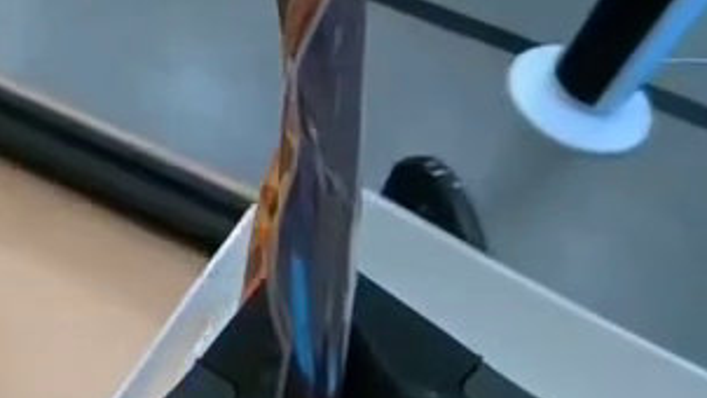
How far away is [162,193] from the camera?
276mm

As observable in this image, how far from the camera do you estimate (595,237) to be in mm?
1458

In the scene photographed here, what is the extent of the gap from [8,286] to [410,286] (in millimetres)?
141

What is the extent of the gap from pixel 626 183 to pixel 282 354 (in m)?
1.576

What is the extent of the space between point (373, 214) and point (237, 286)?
0.139 ft

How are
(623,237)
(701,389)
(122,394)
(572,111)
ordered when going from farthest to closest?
(572,111), (623,237), (701,389), (122,394)

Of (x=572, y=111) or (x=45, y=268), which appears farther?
(x=572, y=111)

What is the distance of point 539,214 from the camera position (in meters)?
1.461

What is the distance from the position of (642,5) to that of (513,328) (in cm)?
133.3

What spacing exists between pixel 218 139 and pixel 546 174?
62.8 cm

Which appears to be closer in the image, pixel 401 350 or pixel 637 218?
pixel 401 350

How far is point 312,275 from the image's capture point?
0.076m

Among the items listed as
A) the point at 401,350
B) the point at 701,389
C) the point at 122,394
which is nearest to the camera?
the point at 401,350

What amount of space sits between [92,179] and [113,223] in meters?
0.019

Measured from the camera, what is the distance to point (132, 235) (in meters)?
0.278

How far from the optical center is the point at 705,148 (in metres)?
1.677

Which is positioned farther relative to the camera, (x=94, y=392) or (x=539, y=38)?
(x=539, y=38)

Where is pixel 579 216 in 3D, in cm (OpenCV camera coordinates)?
(40.7, 3.1, 148.1)

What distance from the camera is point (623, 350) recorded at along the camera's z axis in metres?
0.208

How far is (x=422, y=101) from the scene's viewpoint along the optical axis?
1568 millimetres

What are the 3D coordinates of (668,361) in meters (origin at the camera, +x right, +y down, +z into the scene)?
(0.077, 0.041, 0.205)

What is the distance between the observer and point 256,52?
154.5 cm

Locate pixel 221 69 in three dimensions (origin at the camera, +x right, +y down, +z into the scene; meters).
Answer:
(-0.266, -0.259, 1.495)
